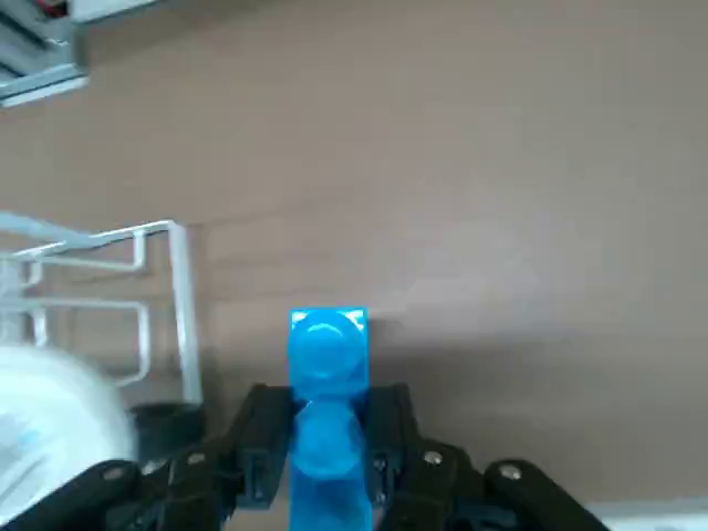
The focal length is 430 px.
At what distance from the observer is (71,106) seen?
30.2cm

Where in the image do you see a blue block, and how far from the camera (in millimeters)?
[330, 360], 134 millimeters

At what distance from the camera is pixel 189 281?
0.871 feet

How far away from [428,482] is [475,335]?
14.6 centimetres

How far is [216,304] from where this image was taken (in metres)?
0.260

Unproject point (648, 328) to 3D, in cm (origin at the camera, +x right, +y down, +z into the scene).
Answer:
(14.6, 2.9, 21.3)

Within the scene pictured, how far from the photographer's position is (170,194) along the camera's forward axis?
277 mm

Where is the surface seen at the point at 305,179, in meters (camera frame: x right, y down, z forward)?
(-0.031, -0.055, 0.260)

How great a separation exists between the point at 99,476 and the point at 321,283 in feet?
0.546

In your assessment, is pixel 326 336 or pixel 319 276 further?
pixel 319 276

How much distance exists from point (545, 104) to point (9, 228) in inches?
11.62

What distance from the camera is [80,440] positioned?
0.443ft

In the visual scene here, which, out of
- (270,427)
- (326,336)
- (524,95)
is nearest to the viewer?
(270,427)

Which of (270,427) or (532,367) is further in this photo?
(532,367)

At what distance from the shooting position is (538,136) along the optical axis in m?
0.236

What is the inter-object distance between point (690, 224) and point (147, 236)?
310 mm

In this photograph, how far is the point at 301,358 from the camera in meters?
0.134

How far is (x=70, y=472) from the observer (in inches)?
5.19
